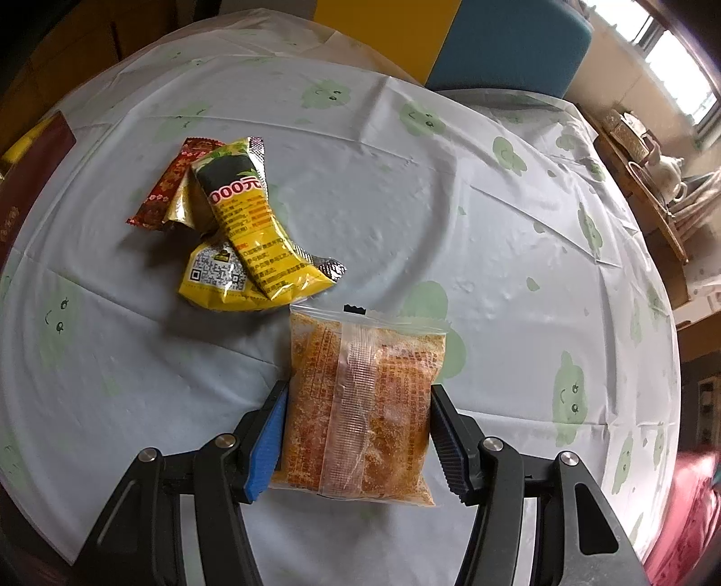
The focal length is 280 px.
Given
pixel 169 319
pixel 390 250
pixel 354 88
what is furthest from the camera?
pixel 354 88

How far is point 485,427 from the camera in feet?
0.429

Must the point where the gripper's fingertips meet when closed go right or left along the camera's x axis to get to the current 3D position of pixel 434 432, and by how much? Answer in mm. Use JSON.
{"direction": "right", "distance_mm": 29}

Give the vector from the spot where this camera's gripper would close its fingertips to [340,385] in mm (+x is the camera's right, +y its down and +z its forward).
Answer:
(-7, -10, -27)

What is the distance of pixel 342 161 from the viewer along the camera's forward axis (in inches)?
6.78

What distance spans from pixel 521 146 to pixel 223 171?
0.317m

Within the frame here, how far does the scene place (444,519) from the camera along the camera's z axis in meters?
0.109

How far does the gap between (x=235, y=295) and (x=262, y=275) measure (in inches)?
0.57

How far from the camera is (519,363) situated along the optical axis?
0.487ft

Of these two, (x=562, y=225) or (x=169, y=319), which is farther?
(x=562, y=225)

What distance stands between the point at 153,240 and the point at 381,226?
0.138m

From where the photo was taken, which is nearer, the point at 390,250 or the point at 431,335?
the point at 431,335

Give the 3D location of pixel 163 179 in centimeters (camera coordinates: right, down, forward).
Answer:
(-11.7, -8.2, 12.2)

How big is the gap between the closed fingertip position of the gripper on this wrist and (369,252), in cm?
7.5

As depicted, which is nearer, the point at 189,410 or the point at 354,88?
the point at 189,410

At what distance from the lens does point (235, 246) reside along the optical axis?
105mm

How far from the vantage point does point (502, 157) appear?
22.0 cm

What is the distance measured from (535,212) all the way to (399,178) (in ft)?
0.438

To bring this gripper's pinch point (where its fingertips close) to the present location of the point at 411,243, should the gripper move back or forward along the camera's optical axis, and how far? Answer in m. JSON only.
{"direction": "forward", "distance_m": 0.031}

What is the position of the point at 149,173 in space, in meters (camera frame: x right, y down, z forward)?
(-0.152, -0.103, 0.139)

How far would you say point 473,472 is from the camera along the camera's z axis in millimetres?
65

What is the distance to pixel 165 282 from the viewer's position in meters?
0.121

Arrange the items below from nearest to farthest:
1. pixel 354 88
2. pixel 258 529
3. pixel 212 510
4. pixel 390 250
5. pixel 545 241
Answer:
pixel 212 510 < pixel 258 529 < pixel 390 250 < pixel 545 241 < pixel 354 88

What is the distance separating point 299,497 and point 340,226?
0.470 ft

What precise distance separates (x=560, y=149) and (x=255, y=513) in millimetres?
729

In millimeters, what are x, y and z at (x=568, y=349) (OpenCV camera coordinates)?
(156, 25, 161)

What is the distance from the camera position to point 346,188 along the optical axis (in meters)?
0.165
